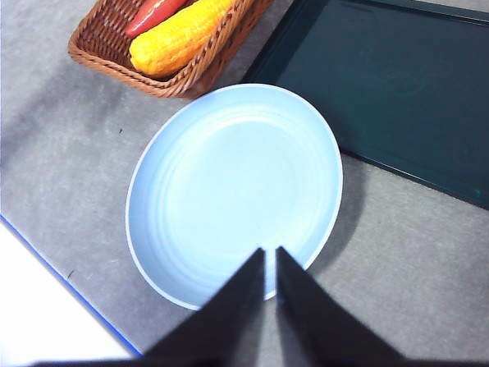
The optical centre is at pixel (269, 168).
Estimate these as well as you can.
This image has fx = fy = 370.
Input: how far away is the corn from the gripper's fingertips in x, y and z? use centimeters and camera axes x right, y down, z forward, measuring from the fingertips.
Output: (-9.8, -14.8, 23.6)
